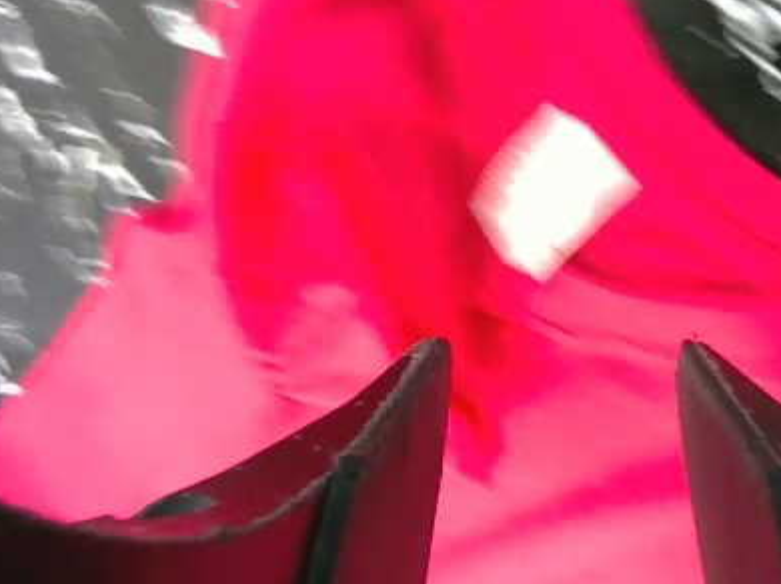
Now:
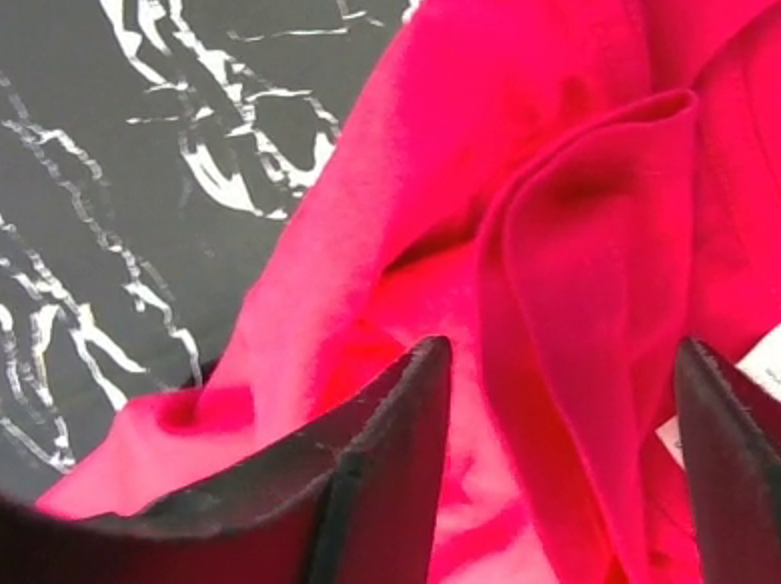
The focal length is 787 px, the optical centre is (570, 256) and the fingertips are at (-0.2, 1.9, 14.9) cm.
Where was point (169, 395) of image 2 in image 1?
[151, 204]
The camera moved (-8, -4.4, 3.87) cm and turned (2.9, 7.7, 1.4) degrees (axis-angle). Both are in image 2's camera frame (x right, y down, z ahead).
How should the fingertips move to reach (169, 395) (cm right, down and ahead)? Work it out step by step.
In image 1: (151, 204)
Lens distortion: small
With the camera's turn undone = (151, 204) rotated by (-2.9, -7.7, -1.4) degrees = (4, 254)
Parallax in x = 4 - 169 = -165 px
Pixels from centre = 4 - 570 = -566 px
Depth = (focal length · move right - pixels from centre · move ahead) / parallax = (787 · (-8) - (-566) · 3.87) / (-165) = (-6296 - (-2190.42)) / (-165) = -4105.58 / (-165) = 24.9 cm
Right of the camera = (x - centre x) · depth / focal length = (169 - 570) · 24.9 / 787 = -12.7 cm
Down from the camera = (y - centre y) · depth / focal length = (395 - 256) · 24.9 / 787 = 4.4 cm
Offset = (right, down, depth) - fingertips = (-12.7, 4.4, 24.9) - (-0.2, 1.9, 14.9) = (-12.5, 2.5, 10.0) cm
If I closed now, would that point be between the fingertips? no
